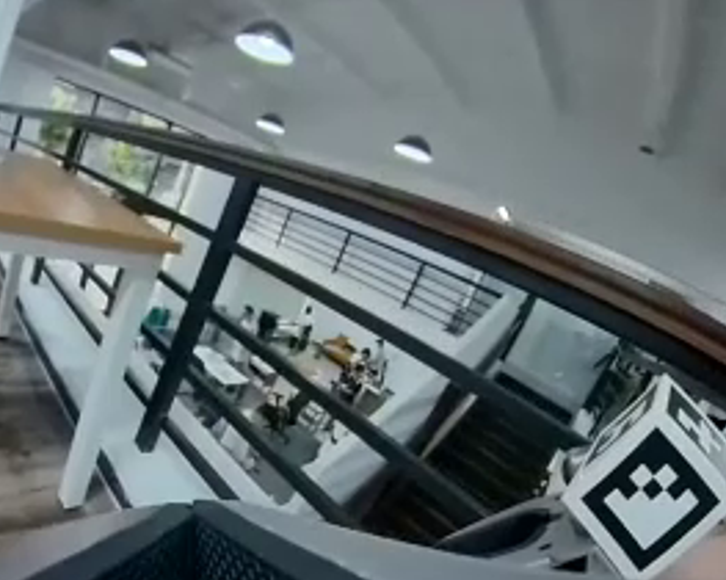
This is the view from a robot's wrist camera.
Q1. I'd like the distance from the camera to the surface at (329, 150).
1: 14.0 meters
2: 7.4 meters
A1. 2

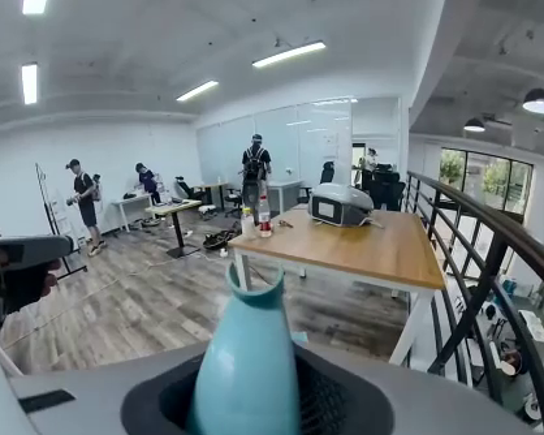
Q2. I'd like the distance from the camera to the surface at (149, 91).
1: 9.5 meters
2: 6.3 meters
3: 4.1 meters
4: 14.3 meters
A2. 3

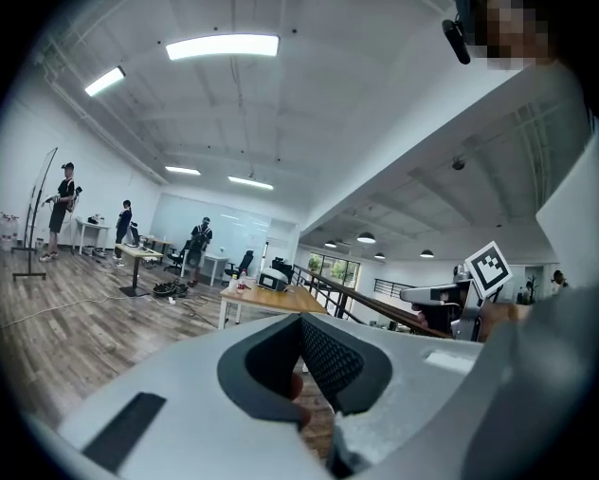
Q3. I'd like the distance from the camera to the surface at (274, 191).
1: 7.5 meters
2: 11.5 meters
3: 4.8 meters
4: 17.8 meters
A3. 3

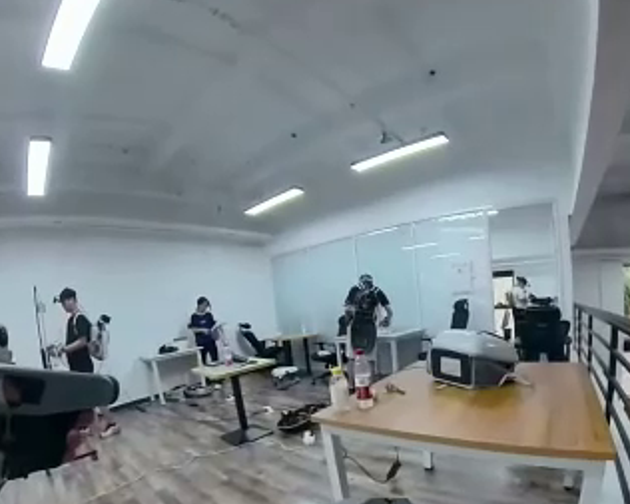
Q4. I'd like the distance from the camera to the surface at (186, 301).
1: 11.8 meters
2: 5.5 meters
3: 17.4 meters
4: 8.0 meters
A4. 2

